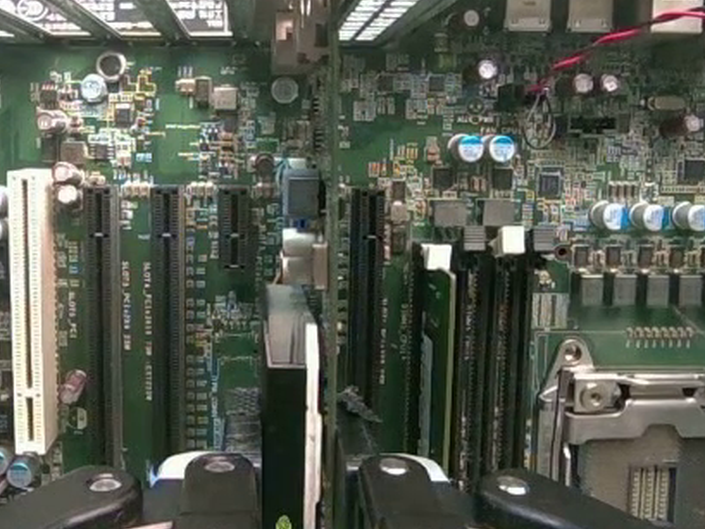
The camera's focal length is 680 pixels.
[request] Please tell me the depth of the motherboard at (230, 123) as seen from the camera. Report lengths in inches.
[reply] 8in
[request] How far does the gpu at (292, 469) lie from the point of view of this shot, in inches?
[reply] 5in
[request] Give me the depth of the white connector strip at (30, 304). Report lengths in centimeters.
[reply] 20cm
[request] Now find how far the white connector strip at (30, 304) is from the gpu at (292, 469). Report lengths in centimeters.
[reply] 11cm
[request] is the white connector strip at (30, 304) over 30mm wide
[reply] no
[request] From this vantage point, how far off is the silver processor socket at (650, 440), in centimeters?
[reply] 22cm
